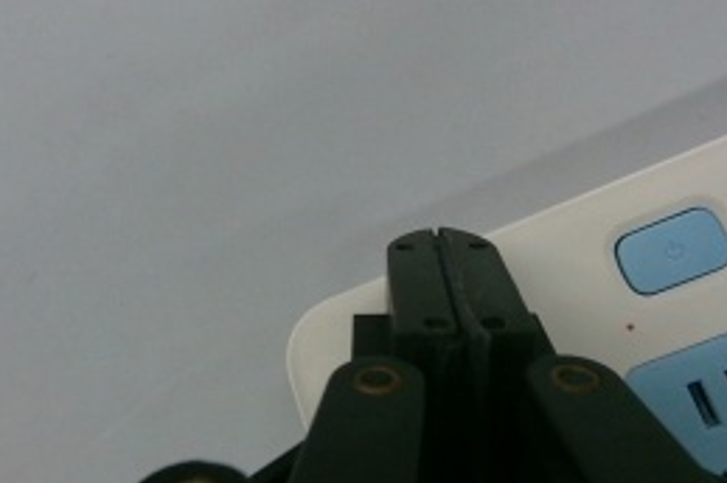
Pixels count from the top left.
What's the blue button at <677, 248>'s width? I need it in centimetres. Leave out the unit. 1.1
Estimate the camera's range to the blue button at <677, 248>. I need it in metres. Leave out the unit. 0.105
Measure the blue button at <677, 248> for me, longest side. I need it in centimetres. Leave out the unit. 1.9
